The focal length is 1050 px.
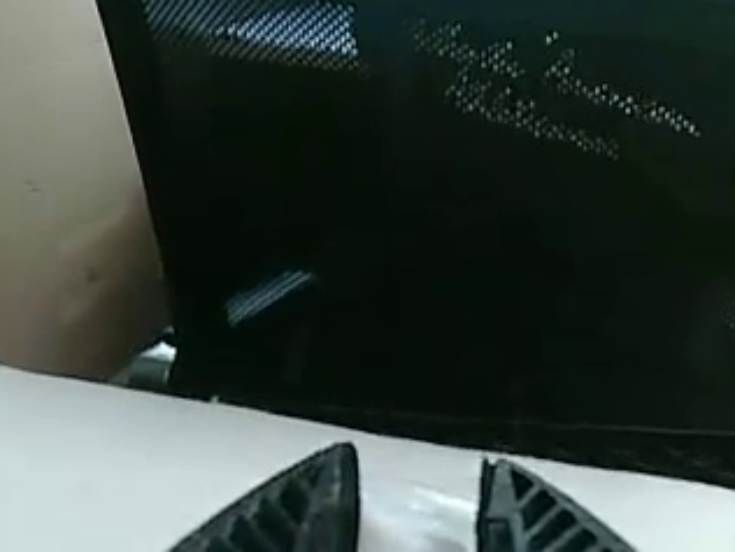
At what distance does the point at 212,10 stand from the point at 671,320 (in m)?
0.296

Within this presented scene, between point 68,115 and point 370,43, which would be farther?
point 68,115

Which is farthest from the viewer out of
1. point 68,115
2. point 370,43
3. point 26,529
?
point 68,115

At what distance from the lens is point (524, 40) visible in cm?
49.9

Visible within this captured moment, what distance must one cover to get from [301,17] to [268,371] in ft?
0.825

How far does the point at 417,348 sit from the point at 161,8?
0.240 metres

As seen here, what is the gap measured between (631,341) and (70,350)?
1.074 m

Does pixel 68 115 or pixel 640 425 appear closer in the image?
pixel 640 425

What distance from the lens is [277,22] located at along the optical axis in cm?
54.0

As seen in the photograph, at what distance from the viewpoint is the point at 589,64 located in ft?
1.624

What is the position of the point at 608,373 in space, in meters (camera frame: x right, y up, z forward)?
(0.142, -0.058, 0.609)

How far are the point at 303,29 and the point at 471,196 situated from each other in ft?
0.397

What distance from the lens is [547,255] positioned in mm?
575

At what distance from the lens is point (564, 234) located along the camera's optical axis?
563mm

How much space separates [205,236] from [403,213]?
0.138 meters

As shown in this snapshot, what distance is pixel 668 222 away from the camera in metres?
0.543

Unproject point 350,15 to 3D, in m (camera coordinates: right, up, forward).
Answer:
(-0.008, 0.126, 0.522)

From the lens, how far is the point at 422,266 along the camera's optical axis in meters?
0.605

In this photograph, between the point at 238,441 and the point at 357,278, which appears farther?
the point at 357,278

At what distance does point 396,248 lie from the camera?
602mm

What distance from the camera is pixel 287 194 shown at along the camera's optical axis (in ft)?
1.987

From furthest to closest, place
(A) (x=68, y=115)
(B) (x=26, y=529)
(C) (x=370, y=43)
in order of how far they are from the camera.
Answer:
(A) (x=68, y=115) → (C) (x=370, y=43) → (B) (x=26, y=529)

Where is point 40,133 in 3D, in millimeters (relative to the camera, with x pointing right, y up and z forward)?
(-397, 171, 1338)
